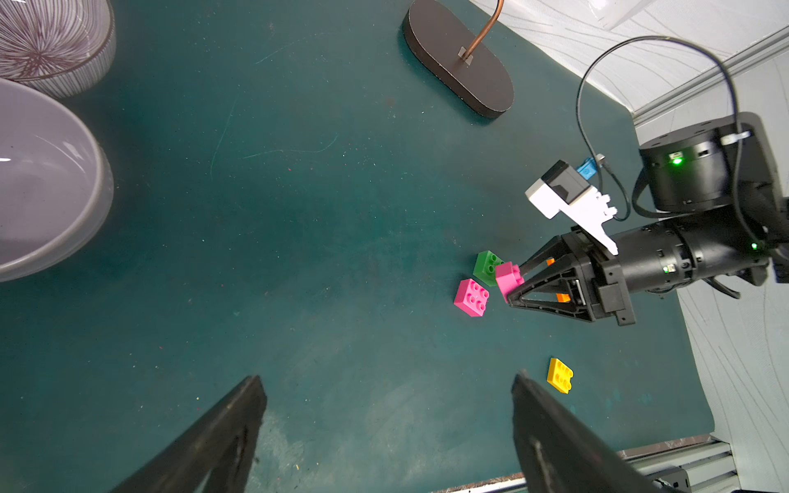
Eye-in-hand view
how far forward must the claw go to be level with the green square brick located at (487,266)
~0.236 m

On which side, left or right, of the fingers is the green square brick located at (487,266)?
Right

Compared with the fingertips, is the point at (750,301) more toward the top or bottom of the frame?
Top

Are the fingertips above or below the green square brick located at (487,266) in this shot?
Below

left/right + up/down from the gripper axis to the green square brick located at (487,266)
Right: 0.123 m; down: 0.100 m

